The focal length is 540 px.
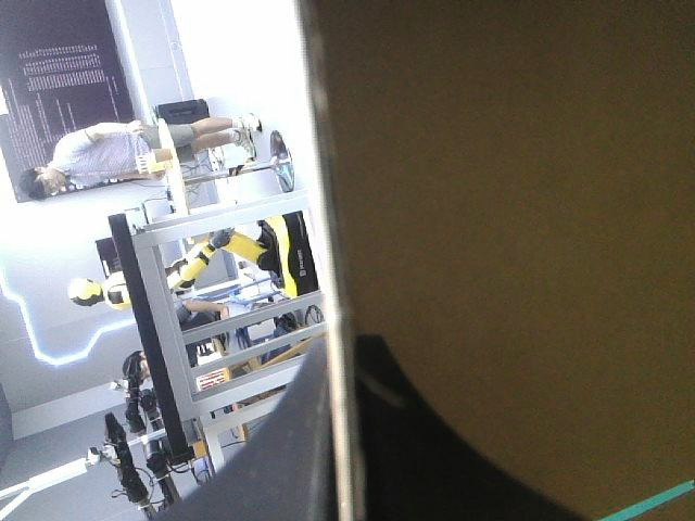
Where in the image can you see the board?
(521, 163)

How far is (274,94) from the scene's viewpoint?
124.36 inches

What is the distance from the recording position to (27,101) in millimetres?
3854

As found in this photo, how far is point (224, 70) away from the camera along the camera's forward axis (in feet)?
12.17

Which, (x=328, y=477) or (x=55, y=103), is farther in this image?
(x=55, y=103)

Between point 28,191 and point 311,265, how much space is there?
2.10 m

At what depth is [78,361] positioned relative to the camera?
13.488 ft

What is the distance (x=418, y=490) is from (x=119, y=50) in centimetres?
448.6

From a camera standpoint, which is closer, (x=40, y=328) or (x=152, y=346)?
(x=152, y=346)

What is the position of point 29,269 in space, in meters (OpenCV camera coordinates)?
(-2.250, 0.260, 3.897)

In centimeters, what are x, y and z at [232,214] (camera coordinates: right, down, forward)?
(-34.8, -6.1, 169.1)

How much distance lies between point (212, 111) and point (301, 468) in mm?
4357

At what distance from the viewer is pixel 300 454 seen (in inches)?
2.86

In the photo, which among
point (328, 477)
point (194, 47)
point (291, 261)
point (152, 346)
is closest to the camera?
point (328, 477)

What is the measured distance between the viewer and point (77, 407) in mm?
4176

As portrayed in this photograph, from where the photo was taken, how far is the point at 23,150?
12.825ft

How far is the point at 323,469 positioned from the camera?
0.228 ft

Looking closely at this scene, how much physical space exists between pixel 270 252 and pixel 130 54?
6.298 feet
